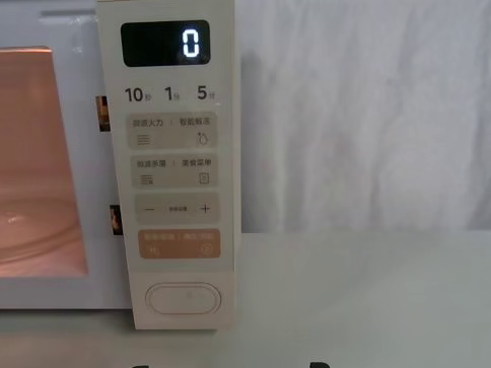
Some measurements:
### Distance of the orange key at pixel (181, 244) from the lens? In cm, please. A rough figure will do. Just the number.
29

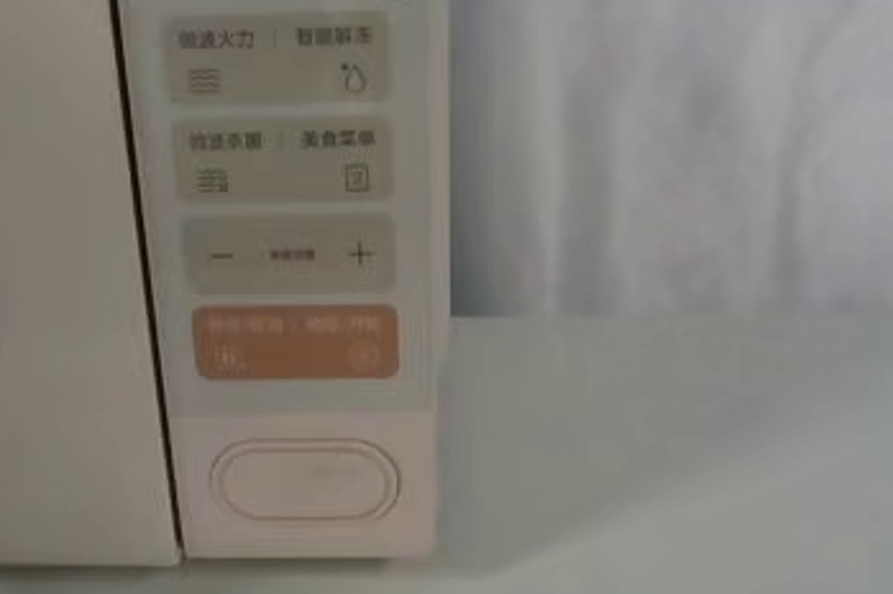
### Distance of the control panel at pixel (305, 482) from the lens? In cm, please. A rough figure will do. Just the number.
31

